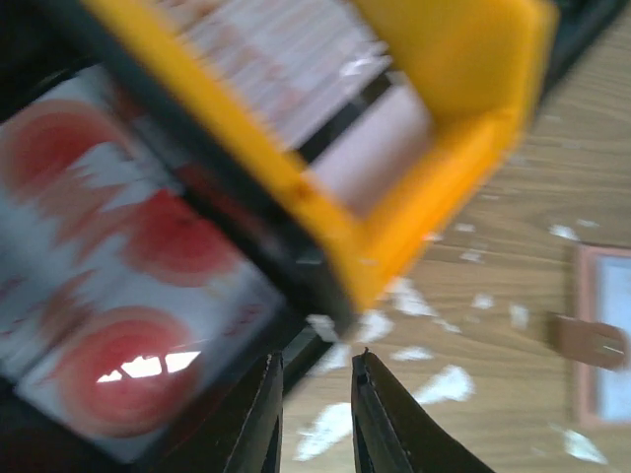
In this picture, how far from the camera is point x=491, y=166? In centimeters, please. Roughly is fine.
It's roughly 18 cm from the lens.

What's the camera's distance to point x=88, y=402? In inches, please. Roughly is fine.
Somewhere near 6 in.

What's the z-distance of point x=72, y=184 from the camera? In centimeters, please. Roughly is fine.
15 cm, roughly.

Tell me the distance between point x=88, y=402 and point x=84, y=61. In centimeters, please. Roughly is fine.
14 cm

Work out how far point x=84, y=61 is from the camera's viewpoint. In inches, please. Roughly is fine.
The camera is 6 in from point x=84, y=61.

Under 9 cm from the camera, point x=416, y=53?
no

